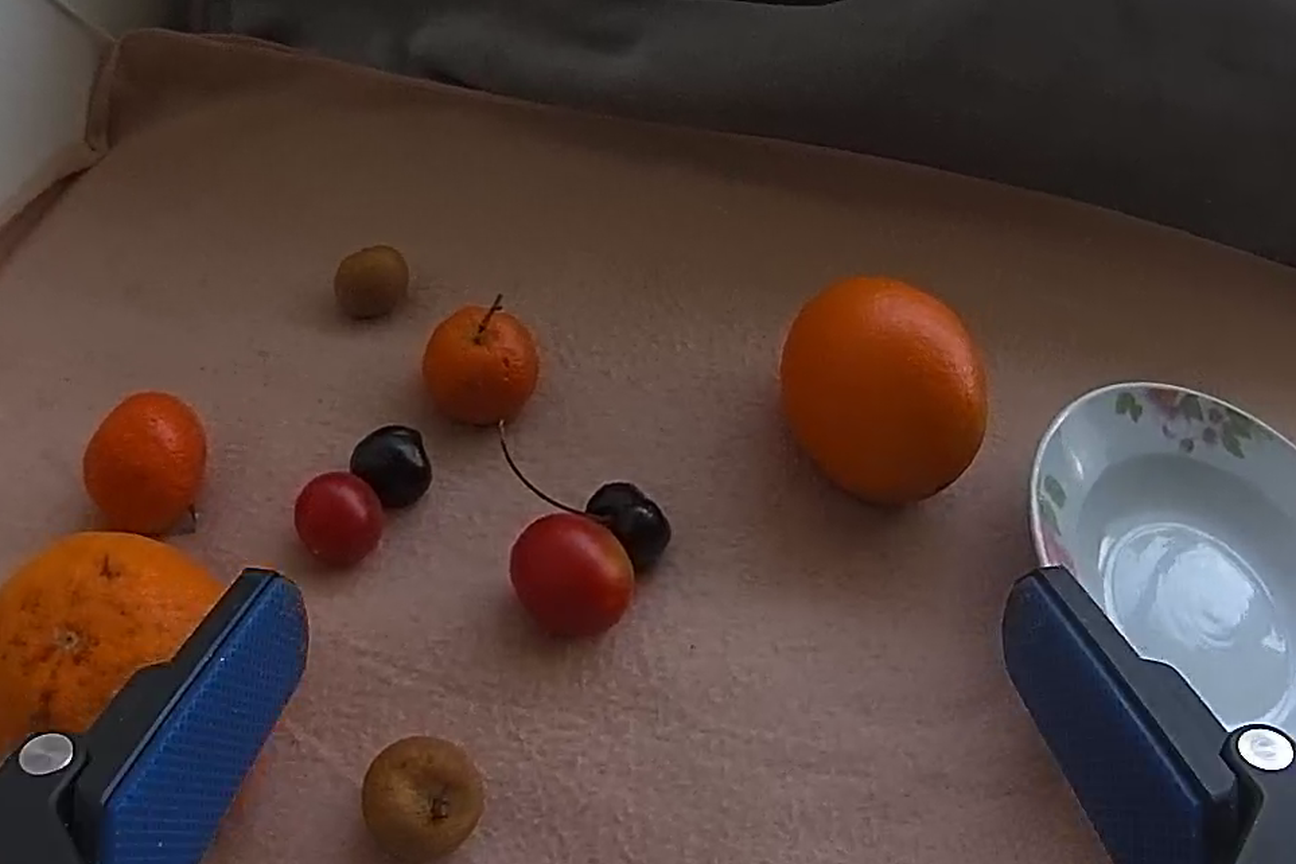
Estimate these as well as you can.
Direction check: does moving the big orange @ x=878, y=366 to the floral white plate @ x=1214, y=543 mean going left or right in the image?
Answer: right
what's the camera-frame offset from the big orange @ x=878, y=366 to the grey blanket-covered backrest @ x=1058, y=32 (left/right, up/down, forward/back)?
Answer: right 12.2 centimetres, up 15.0 centimetres, forward 9.9 centimetres
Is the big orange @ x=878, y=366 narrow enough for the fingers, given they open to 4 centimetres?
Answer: nope
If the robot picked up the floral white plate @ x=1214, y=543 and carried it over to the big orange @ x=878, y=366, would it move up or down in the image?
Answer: up
